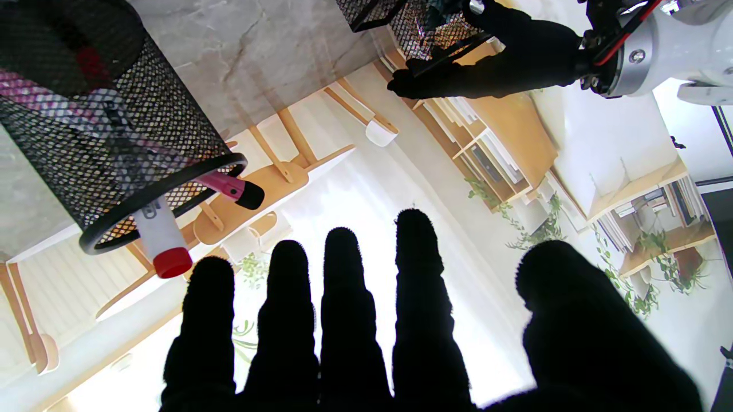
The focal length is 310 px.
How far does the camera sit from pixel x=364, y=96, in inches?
21.0 inches
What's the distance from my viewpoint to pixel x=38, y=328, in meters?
0.378 meters
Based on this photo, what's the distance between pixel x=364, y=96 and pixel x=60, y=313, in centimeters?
52.2 centimeters
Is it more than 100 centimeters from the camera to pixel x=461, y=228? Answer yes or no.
no
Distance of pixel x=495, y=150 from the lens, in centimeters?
56.6 centimeters
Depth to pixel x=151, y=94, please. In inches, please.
6.1 inches
